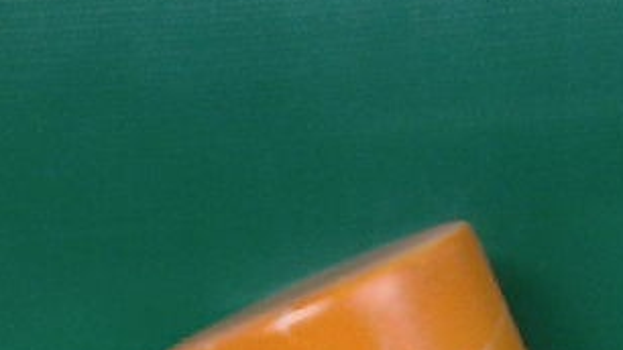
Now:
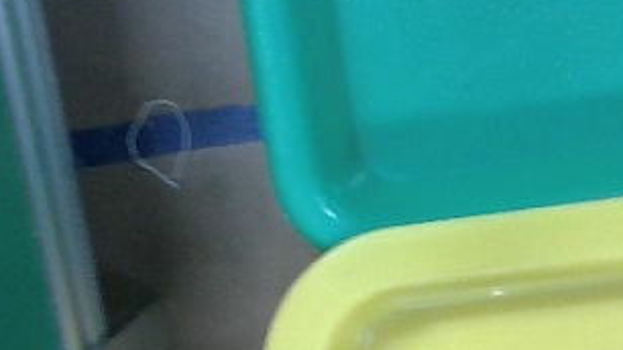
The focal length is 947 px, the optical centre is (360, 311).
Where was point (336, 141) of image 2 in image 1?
out of view
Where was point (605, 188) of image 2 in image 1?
out of view
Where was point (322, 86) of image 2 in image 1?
out of view
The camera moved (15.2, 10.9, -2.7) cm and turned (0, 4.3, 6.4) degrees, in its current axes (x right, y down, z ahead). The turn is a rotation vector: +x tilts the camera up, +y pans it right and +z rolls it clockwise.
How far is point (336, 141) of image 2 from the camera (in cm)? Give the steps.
In image 1: out of view, so can't triangulate
Depth by eye ≈ 23.8 cm
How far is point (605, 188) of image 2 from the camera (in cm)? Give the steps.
In image 1: out of view, so can't triangulate
Depth by eye ≈ 22.8 cm
